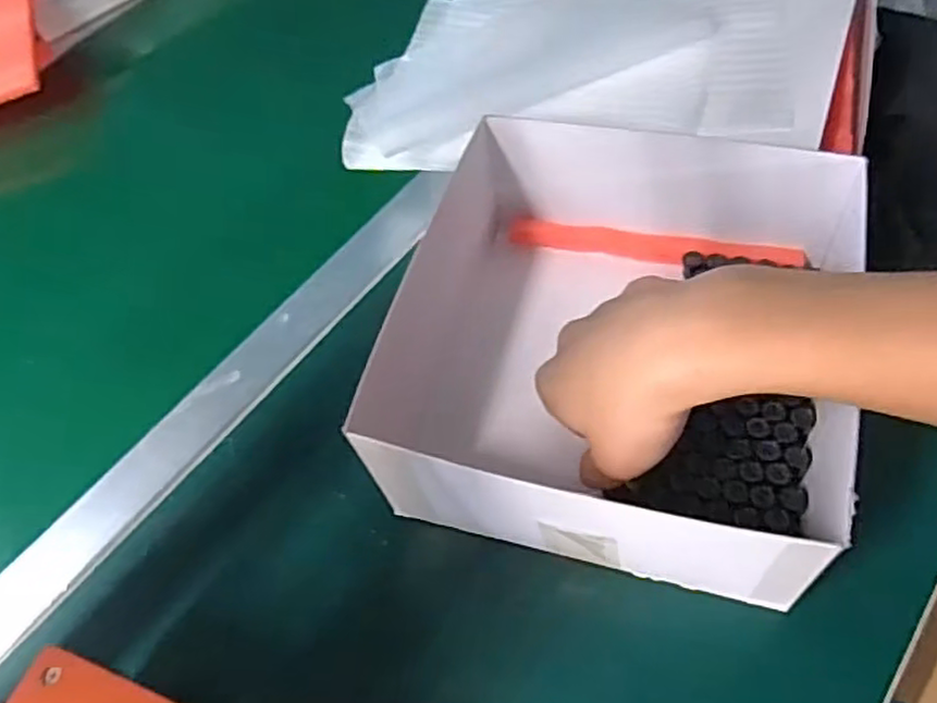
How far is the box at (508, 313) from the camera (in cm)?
37.6
